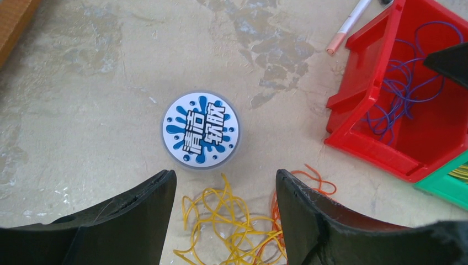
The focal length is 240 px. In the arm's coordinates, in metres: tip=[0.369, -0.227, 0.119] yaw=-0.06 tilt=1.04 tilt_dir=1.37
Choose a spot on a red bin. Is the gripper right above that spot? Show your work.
Red bin: at (429, 142)
Going straight down, the gripper lands at: (207, 177)
Offset right in the picture ≈ 0.240 m
Offset up in the picture ≈ 0.038 m
Picture right, in the arm's axes = (cos(yaw), sin(yaw)) = (cos(-0.06), sin(-0.06)) = (0.998, -0.060)
Picture up, in the arm's axes = (-sin(yaw), cos(yaw)) = (0.060, 0.998)
Move = offset right × picture right + offset up × picture up = 0.240 × (0.998, -0.060) + 0.038 × (0.060, 0.998) = (0.242, 0.024) m
Goal = tip + move = (0.369, -0.227) + (0.242, 0.024) = (0.611, -0.203) m
Length of the move = √(0.242² + 0.024²) = 0.243 m
Lined up (within 0.02 m)? 0.243 ≥ 0.02, so no
